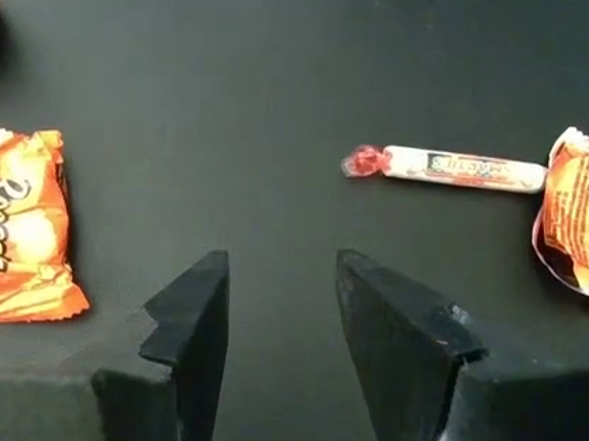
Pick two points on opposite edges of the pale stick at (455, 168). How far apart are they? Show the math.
Actual size ≈ 7.7 cm
Opposite edges: (346, 158), (544, 177)
Size in the image = sqrt((544 - 346)^2 + (177 - 158)^2) = 199 px
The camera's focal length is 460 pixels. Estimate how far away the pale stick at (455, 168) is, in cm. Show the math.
Distance = focal length * actual size / size in the image = 460 * 7.7 / 199 = 17.8 cm
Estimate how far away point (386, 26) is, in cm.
22.3
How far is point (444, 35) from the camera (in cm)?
22.3
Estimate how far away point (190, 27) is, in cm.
21.3
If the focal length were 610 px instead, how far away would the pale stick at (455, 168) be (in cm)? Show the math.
Distance = focal length * actual size / size in the image = 610 * 7.7 / 199 = 23.6 cm
